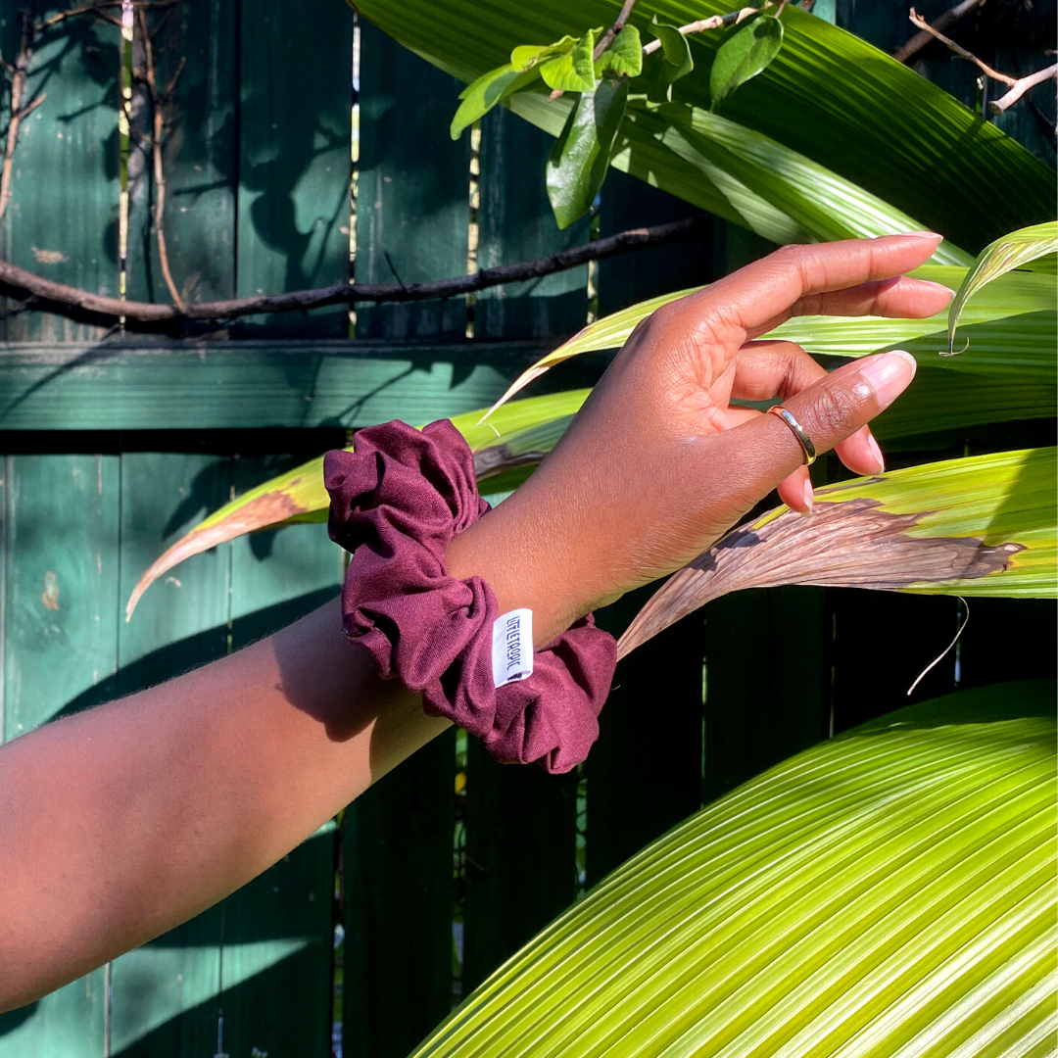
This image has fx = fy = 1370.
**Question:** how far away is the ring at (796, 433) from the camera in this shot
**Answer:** Approximately 38.1cm

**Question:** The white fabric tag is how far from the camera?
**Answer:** Approximately 38.6cm

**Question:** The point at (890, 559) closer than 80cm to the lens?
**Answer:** Yes

